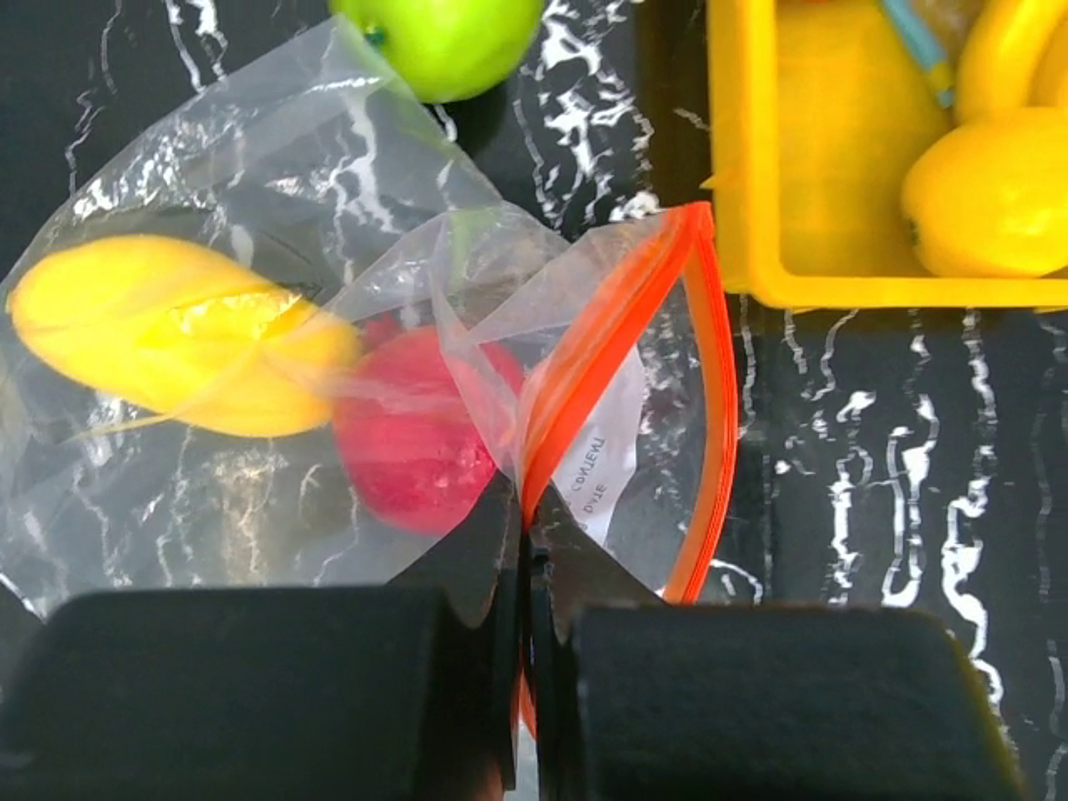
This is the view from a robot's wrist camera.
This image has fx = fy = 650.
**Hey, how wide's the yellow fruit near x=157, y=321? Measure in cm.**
6.8 centimetres.

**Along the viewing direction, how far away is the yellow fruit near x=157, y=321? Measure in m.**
0.244 metres.

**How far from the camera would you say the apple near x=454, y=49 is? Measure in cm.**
24.2 centimetres.

